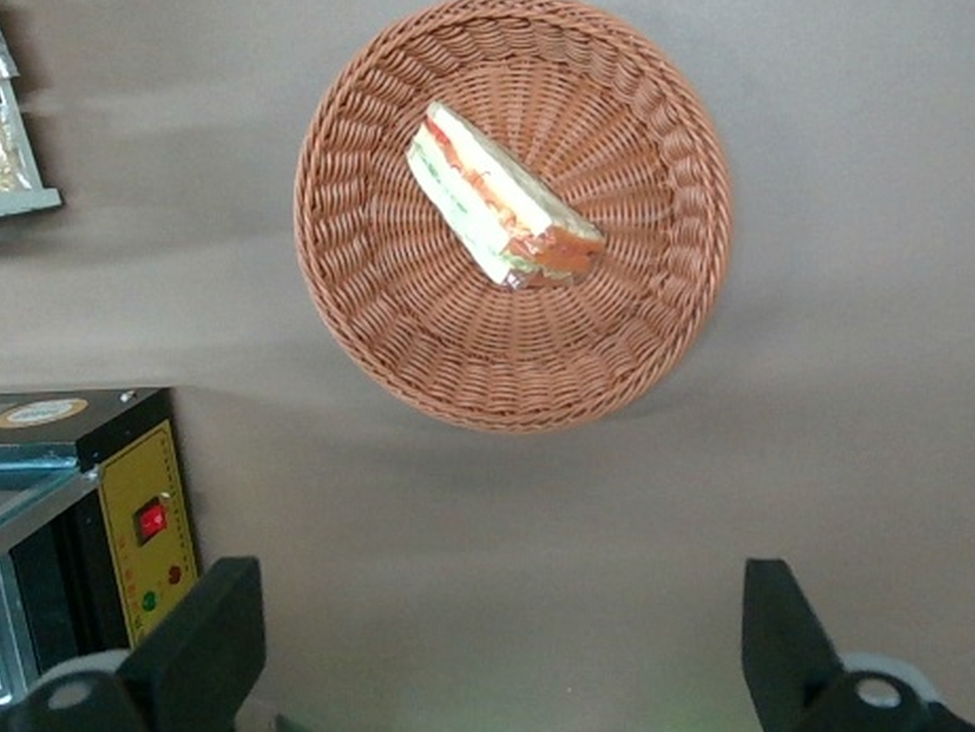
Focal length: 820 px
Give the straight-line distance between the round reddish-brown basket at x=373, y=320 and the tool tip. (in inches) Format: JSON
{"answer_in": 17.4}

How far off are the gripper fingertips from the sandwich in inches? Format: JSON
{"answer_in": 13.7}

